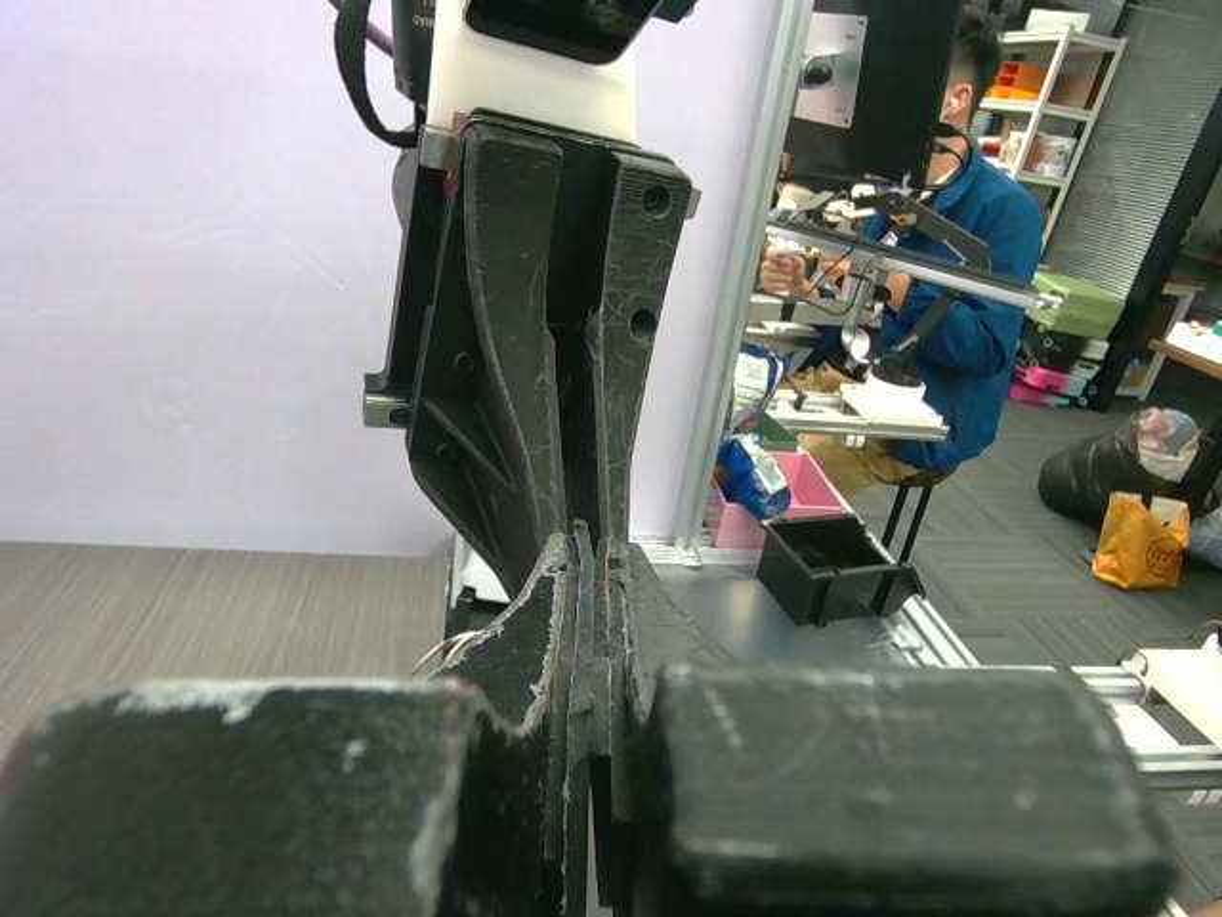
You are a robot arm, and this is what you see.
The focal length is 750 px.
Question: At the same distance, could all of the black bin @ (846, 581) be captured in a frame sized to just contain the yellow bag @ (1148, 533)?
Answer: Yes

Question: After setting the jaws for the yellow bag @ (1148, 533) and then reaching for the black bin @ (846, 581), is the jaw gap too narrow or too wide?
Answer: Too wide

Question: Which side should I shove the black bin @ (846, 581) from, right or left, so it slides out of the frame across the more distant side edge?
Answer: Right

